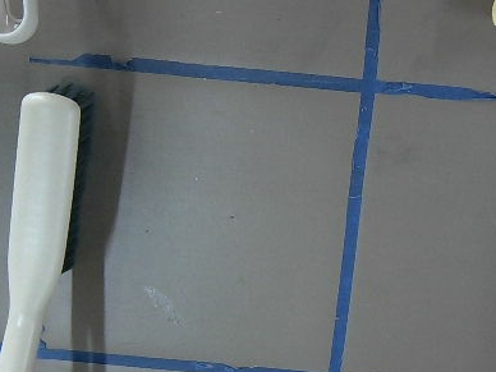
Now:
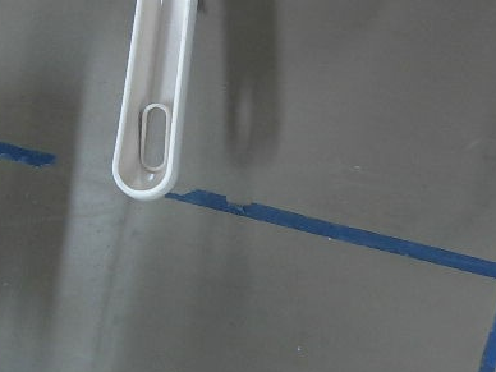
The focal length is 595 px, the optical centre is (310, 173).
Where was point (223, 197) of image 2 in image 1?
[107, 57]
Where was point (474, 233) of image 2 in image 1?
[328, 54]
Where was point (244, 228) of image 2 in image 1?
[131, 80]
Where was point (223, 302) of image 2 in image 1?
[125, 148]
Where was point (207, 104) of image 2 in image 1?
out of view
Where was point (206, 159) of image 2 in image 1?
[86, 24]
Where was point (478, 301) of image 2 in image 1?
[341, 114]
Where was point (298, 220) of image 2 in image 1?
[175, 66]
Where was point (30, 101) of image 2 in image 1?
out of view
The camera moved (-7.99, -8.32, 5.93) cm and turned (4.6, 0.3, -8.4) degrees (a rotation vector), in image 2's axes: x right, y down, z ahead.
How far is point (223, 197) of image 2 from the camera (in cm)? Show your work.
Same point in image 1: (107, 57)
Lens distortion: small
Without the rotation = (107, 57) rotated by (-4.6, -0.3, 8.4) degrees = (122, 77)
Parallax in y = 77 - 197 = -120 px
Pixels from centre = 77 - 173 = -96 px
Depth = (focal length · move down - pixels from centre · move ahead) / parallax = (595 · (-8.32) - (-96) · 5.93) / (-120) = (-4950.4 - (-569.28)) / (-120) = -4381.12 / (-120) = 36.5 cm
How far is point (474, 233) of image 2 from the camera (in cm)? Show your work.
Same point in image 1: (328, 54)
Lens distortion: small
Without the rotation = (328, 54) rotated by (-4.6, -0.3, 8.4) degrees = (338, 106)
Parallax in x = 338 - 474 = -136 px
Pixels from centre = 338 - 310 = 28 px
Depth = (focal length · move right - pixels from centre · move ahead) / parallax = (595 · (-7.99) - 28 · 5.93) / (-136) = (-4754.05 - 166.04) / (-136) = -4920.09 / (-136) = 36.2 cm
